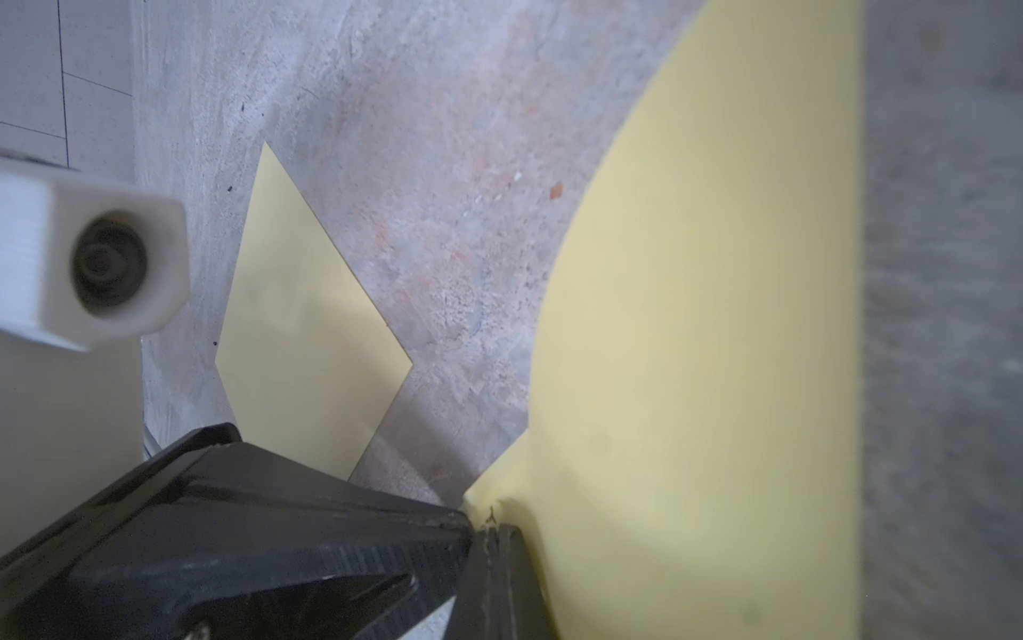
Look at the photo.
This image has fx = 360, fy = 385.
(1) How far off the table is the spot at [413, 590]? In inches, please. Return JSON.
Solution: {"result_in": 0.7}
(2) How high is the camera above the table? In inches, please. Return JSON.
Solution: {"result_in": 3.1}
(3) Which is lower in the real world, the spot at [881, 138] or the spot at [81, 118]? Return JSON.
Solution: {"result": "spot at [881, 138]"}
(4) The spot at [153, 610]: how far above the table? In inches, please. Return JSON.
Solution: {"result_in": 2.6}
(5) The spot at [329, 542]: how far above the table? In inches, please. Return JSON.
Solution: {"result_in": 1.5}
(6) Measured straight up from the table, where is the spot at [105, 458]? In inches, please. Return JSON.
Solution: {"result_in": 2.7}
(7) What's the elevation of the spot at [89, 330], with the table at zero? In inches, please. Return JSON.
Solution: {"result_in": 2.7}
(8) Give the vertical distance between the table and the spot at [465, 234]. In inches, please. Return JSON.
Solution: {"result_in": 0.0}
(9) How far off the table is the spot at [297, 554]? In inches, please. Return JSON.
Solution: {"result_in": 1.7}
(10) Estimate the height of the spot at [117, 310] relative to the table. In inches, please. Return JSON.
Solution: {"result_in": 2.5}
